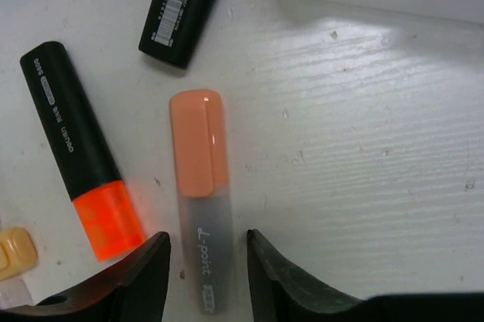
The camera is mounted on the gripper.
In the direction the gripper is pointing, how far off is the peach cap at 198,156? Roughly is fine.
1 inch.

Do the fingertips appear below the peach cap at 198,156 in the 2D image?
Yes.

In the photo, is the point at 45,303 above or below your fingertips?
In the photo, the point at 45,303 is below the fingertips.

